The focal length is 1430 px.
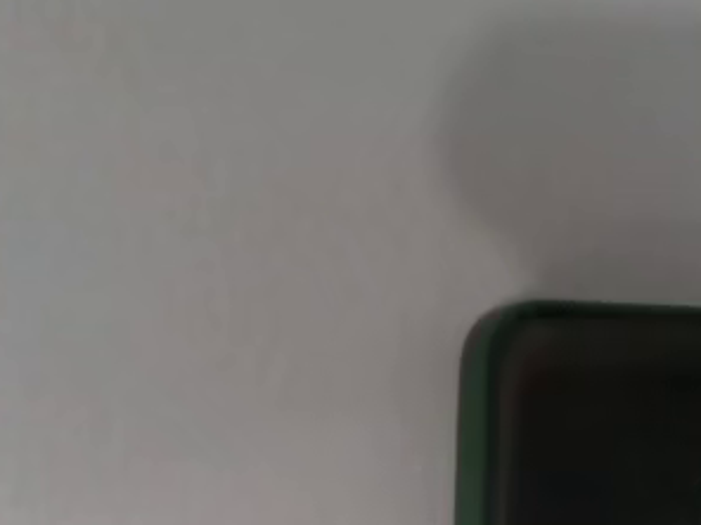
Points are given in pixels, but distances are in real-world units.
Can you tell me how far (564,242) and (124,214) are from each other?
0.071 metres

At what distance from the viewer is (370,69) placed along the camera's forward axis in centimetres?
23.2

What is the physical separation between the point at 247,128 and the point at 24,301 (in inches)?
1.68

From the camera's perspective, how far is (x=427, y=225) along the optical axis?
232mm

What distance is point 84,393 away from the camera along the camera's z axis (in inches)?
8.62

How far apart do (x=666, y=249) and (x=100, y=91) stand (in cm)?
9.5

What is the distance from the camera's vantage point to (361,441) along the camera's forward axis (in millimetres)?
227

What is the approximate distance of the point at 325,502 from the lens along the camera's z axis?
0.737ft

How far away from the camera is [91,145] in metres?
0.222

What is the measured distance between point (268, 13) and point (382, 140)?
0.088 ft

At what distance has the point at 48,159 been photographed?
0.221 meters

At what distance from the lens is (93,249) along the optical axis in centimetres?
22.1

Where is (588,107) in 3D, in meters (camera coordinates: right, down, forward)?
(0.040, -0.026, 0.239)

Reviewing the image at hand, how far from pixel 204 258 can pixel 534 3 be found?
70 mm

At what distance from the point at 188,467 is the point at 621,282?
0.252 ft

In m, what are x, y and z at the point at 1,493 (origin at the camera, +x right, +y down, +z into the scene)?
(-0.051, 0.034, 0.215)

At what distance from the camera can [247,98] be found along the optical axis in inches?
8.96

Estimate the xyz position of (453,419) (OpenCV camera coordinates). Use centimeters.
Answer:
(1.6, 2.5, 22.9)
